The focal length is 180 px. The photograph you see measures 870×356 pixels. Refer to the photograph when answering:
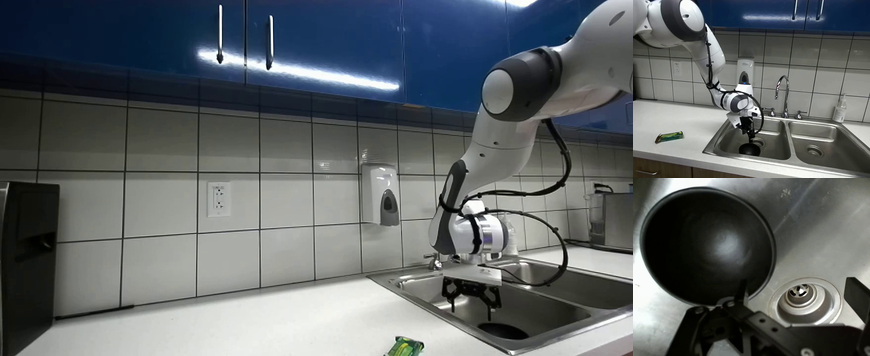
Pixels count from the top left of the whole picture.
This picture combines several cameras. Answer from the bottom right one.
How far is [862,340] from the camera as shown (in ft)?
0.235

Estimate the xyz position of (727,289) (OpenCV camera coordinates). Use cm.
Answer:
(-2.8, 2.7, 21.8)

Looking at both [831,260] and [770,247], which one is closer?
[770,247]

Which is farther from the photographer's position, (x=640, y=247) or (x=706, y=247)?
(x=706, y=247)

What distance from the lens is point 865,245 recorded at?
0.228 m

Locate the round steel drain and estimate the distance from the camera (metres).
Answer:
[805,302], 0.317 metres

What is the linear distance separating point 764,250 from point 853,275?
0.146m

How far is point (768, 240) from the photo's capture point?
0.176m

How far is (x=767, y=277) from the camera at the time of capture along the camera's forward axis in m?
0.183

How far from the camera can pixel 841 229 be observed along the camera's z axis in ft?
0.717

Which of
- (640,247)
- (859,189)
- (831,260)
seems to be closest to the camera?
(640,247)

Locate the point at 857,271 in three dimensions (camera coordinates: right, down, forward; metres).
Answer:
(0.150, 0.006, 0.247)

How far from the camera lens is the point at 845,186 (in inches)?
7.63

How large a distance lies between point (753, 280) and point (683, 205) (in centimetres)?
10.5

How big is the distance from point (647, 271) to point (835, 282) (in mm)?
259

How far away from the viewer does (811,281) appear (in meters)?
0.260

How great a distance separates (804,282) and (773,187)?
139mm

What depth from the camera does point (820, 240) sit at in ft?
0.743
